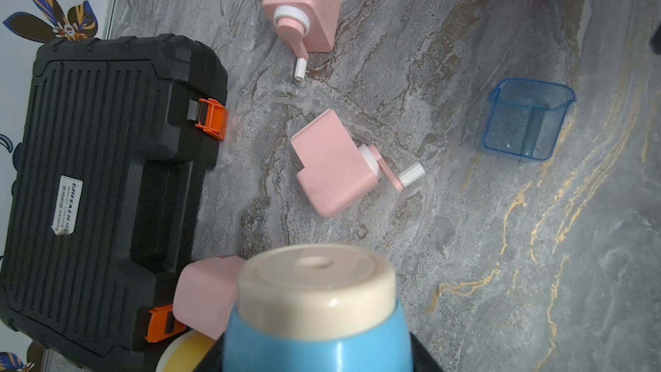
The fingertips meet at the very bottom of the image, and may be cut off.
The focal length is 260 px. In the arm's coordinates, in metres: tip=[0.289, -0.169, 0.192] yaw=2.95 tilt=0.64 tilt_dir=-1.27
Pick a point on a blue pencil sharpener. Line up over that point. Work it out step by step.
Blue pencil sharpener: at (317, 363)
Spot straight below the gripper: (321, 348)
Error right in the image ≈ 0.012 m
Error up in the image ≈ 0.012 m, ignoring height (the point only appears below the landing spot because of the viewpoint)
Image right, in the arm's axes = (cos(yaw), sin(yaw)) = (cos(2.95), sin(2.95)) = (-0.982, 0.190)
Image up, in the arm's axes = (-sin(yaw), cos(yaw)) = (-0.190, -0.982)
Move = error right * image right + error up * image up = 0.012 * (-0.982, 0.190) + 0.012 * (-0.190, -0.982) = (-0.014, -0.010) m
New position = tip + move = (0.289, -0.169) + (-0.014, -0.010) = (0.275, -0.179) m
Length of the move = sqrt((-0.014)^2 + (-0.010)^2) = 0.017 m
Lined up to begin with (within 0.02 m)? 0.017 < 0.02, so yes
